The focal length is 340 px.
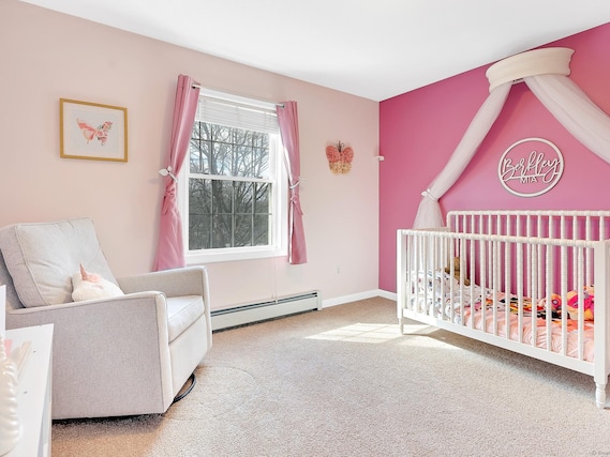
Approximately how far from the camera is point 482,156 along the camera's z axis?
9.98ft

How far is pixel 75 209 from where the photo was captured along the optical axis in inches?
92.9

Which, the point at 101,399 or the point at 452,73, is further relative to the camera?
the point at 452,73

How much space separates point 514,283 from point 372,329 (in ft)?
4.21

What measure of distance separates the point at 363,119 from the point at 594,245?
270 cm

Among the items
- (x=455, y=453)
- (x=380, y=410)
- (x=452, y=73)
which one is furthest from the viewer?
(x=452, y=73)

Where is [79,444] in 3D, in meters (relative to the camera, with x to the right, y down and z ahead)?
(-0.99, 0.96, 1.50)

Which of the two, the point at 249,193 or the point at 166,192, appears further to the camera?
the point at 249,193

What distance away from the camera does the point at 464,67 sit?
3.09 m

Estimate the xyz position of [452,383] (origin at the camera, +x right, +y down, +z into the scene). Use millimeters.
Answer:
(883, 927, 2000)

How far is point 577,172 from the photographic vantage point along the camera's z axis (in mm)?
2472

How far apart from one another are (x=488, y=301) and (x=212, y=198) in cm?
240

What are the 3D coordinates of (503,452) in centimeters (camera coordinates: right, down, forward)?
(85, 95, 143)

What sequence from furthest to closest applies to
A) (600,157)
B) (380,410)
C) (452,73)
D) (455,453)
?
1. (452,73)
2. (600,157)
3. (380,410)
4. (455,453)

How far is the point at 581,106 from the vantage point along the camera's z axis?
2299 millimetres

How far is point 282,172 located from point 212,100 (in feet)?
2.97

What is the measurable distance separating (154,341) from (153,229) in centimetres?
128

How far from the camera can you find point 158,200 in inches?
105

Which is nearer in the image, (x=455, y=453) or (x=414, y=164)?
(x=455, y=453)

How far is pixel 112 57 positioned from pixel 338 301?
3.00 metres

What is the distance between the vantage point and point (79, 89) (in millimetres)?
2351

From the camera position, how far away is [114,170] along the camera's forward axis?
2494 millimetres

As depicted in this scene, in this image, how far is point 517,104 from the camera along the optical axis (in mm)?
2783
